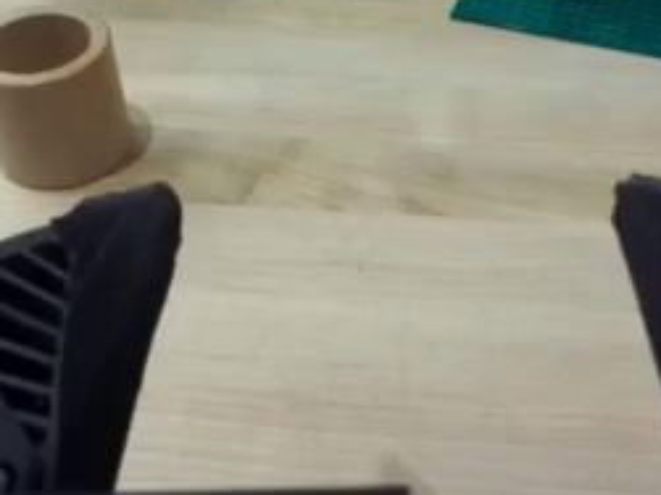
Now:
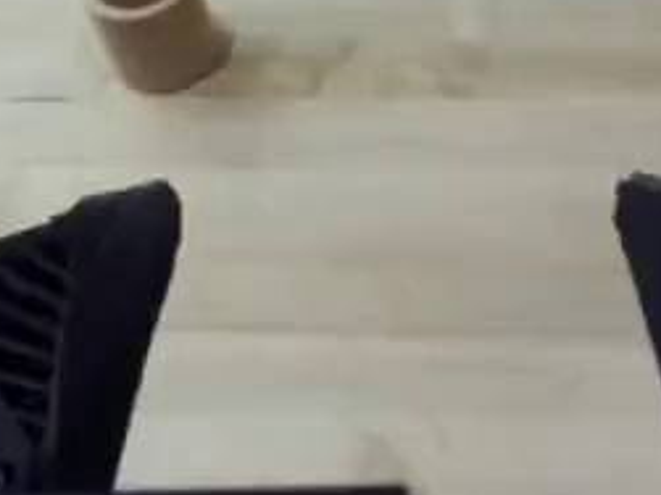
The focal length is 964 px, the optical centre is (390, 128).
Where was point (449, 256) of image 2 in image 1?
[402, 408]
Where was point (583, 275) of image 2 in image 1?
[580, 441]
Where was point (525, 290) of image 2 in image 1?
[503, 459]
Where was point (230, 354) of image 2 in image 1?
out of view
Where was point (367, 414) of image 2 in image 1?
out of view
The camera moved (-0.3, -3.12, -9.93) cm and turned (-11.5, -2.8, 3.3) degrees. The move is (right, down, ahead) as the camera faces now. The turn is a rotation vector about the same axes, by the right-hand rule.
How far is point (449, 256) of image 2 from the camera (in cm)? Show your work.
Match in image 1: (402, 408)
Lens distortion: small
Without the rotation = (402, 408) rotated by (11.5, 2.8, -3.3) degrees = (458, 205)
Shift in y = 205 - 256 = -51 px
Pixels from centre = 205 - 128 = 77 px
Depth = (focal length * move down - pixels from centre * move ahead) / shift = (964 * (-3.12) - 77 * (-9.93)) / (-51) = (-3007.68 - (-764.61)) / (-51) = -2243.07 / (-51) = 44.0 cm
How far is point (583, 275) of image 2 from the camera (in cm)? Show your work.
Match in image 1: (580, 441)
Lens distortion: small
Without the rotation = (580, 441) rotated by (11.5, 2.8, -3.3) degrees = (632, 228)
Shift in x = 632 - 583 = 49 px
Pixels from centre = 632 - 390 = 242 px
Depth = (focal length * move right - pixels from centre * move ahead) / shift = (964 * (-0.3) - 242 * (-9.93)) / 49 = (-289.2 - (-2403.06)) / 49 = 2113.86 / 49 = 43.1 cm
